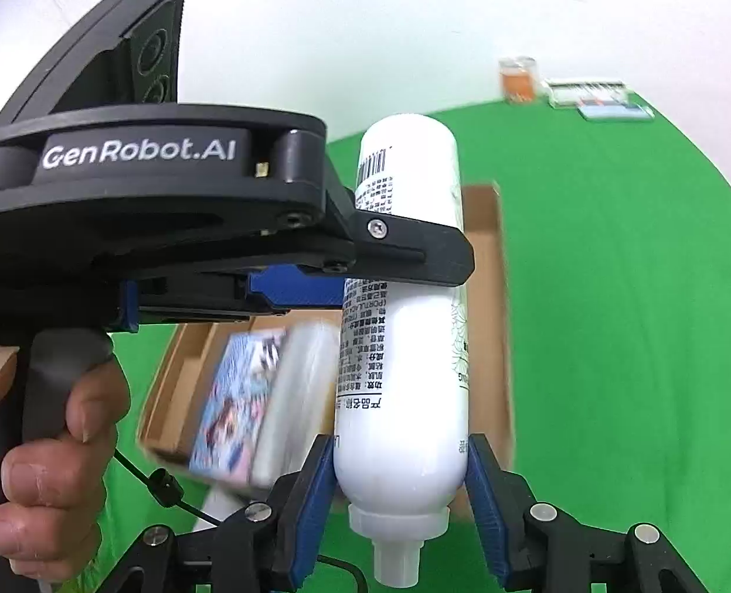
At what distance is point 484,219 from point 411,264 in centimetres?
38.4

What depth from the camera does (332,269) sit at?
89 mm

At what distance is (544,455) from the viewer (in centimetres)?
26.1

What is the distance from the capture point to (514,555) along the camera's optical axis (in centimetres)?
5.7

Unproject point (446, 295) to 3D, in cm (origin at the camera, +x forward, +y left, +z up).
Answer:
(10.9, -2.5, 0.0)

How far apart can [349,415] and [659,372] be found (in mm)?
320

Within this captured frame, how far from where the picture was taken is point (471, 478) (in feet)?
0.30

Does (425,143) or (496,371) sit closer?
(425,143)

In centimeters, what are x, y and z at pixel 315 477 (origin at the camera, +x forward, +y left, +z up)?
(9.0, 1.5, -5.0)

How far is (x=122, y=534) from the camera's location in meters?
0.39

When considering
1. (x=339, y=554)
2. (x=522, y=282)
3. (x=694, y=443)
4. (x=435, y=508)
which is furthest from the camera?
(x=522, y=282)

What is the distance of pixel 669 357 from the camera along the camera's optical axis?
25.2 centimetres

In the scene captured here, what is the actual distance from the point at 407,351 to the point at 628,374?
292 millimetres

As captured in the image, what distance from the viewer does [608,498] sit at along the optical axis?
21.0 centimetres

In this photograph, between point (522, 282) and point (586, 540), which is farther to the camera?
point (522, 282)

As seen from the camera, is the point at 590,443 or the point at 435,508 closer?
the point at 435,508

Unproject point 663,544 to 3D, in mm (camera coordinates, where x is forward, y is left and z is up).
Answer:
(43, -65, -53)

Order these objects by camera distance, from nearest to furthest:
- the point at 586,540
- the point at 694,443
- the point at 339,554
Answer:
1. the point at 586,540
2. the point at 694,443
3. the point at 339,554

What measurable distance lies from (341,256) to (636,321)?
351mm

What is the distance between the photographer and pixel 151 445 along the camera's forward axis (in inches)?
15.95

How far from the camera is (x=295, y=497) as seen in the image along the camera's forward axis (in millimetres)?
79

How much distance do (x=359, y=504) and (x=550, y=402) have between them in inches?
10.28

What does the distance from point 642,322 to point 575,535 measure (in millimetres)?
334
